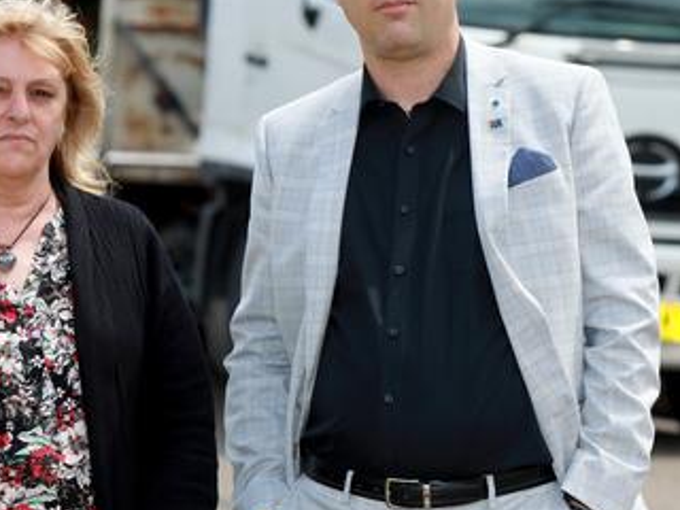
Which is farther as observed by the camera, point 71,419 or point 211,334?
point 211,334

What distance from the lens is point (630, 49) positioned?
11738 millimetres

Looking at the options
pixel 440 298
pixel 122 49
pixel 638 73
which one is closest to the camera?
pixel 440 298

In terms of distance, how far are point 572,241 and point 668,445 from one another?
879 cm

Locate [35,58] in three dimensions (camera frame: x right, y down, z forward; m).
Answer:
(-0.45, -0.29, 4.26)

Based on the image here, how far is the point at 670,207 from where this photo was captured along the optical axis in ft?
39.2

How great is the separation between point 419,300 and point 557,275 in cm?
20

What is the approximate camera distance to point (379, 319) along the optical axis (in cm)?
414

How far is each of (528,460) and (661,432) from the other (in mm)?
9423

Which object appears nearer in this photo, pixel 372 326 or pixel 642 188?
pixel 372 326

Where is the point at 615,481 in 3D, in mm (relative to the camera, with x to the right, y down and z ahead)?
(393, 323, 4100)

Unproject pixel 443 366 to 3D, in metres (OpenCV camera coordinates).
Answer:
(0.15, 0.16, 4.10)

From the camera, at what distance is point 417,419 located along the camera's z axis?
13.4ft

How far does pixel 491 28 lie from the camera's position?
11742 mm

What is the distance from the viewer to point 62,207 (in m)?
4.34

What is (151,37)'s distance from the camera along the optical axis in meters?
15.5

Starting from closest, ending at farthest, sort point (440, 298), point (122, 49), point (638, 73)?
point (440, 298), point (638, 73), point (122, 49)

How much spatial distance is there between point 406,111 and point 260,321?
0.43 metres

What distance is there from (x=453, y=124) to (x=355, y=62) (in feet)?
25.2

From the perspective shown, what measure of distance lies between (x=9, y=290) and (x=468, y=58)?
0.76 m

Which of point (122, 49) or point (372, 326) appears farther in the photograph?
point (122, 49)

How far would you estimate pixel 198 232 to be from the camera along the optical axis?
13.8 metres

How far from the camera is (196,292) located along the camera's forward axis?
13561 millimetres
